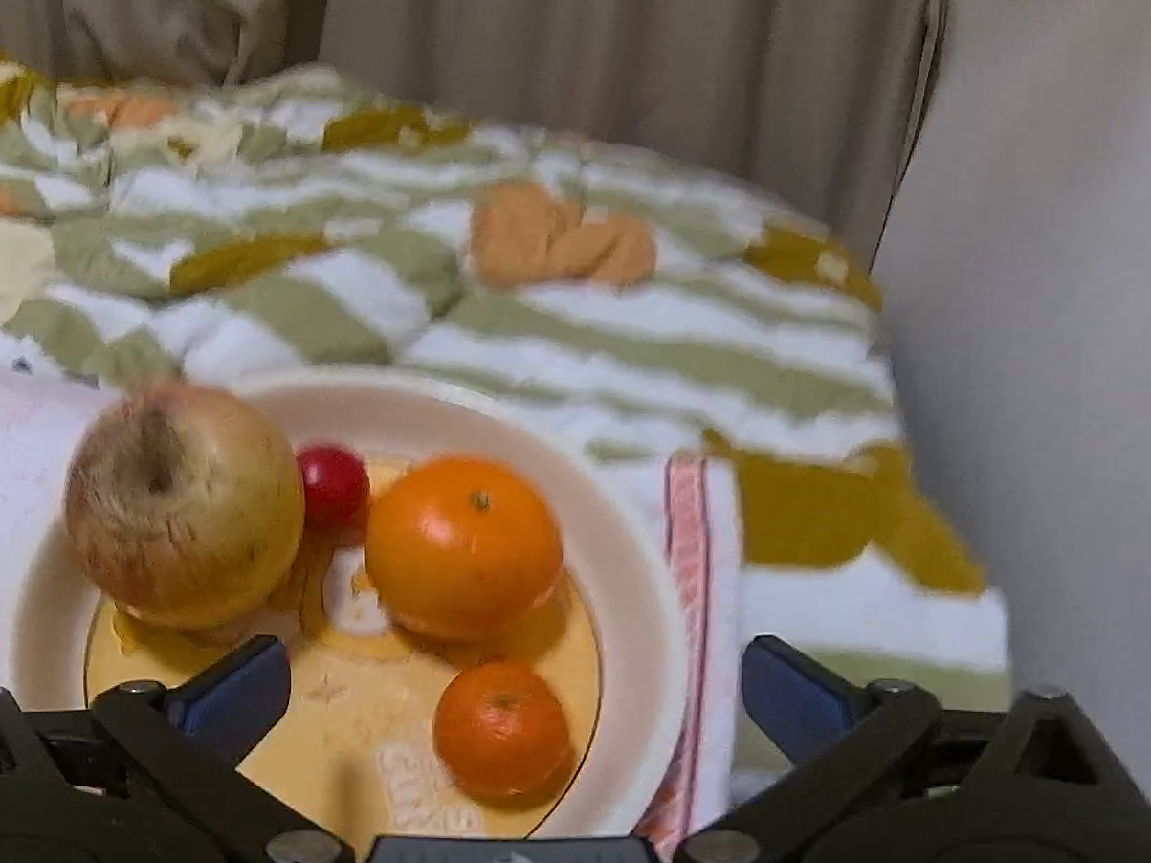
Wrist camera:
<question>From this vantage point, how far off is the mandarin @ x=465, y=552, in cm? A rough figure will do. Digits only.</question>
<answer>20</answer>
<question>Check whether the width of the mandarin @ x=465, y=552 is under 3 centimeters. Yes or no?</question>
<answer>No</answer>
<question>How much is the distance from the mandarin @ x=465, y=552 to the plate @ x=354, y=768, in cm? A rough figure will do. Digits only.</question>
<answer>7</answer>
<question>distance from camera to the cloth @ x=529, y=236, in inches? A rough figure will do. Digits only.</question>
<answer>30</answer>
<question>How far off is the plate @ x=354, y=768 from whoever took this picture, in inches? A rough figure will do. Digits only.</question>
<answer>7</answer>
